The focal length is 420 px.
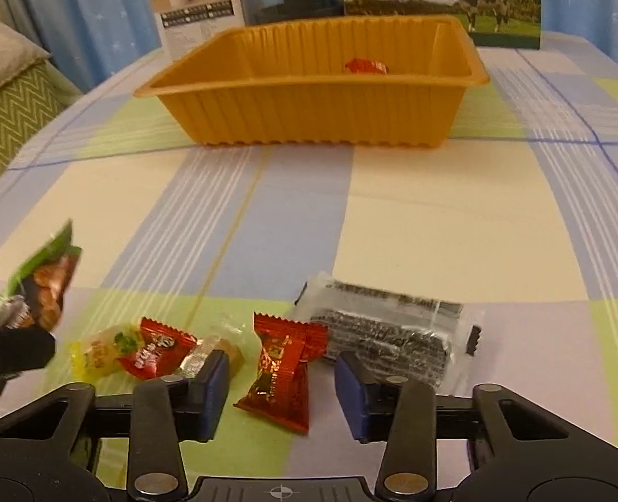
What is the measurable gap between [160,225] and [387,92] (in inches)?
7.25

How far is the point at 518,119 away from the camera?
34.0 centimetres

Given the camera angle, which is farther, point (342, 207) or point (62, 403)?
point (342, 207)

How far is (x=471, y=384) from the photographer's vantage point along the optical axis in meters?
0.173

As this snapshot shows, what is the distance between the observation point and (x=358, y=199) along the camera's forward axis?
28.1 centimetres

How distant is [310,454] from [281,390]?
0.030 m

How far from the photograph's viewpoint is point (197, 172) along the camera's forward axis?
33.7cm

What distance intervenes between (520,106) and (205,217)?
306mm

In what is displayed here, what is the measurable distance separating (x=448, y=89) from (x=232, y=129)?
0.173 meters

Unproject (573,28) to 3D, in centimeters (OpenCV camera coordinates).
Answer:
(47.7, -39.3, 57.4)

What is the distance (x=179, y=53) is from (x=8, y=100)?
750 mm

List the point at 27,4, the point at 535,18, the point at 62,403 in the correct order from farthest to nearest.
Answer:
the point at 27,4
the point at 535,18
the point at 62,403

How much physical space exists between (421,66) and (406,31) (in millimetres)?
41

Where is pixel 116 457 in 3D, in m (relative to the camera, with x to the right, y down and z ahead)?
(-0.081, 0.088, 0.153)

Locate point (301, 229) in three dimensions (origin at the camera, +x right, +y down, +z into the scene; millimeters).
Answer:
(-5, -13, 267)

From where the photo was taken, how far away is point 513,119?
0.339 m

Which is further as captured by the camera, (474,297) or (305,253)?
(305,253)

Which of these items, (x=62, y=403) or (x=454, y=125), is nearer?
(x=62, y=403)

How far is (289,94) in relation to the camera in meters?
0.293

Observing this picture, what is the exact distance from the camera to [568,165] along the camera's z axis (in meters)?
0.282

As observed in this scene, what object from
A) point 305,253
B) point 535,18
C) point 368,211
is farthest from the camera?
point 535,18

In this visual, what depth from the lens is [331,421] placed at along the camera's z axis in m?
0.171

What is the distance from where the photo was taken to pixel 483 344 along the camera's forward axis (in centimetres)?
18.8
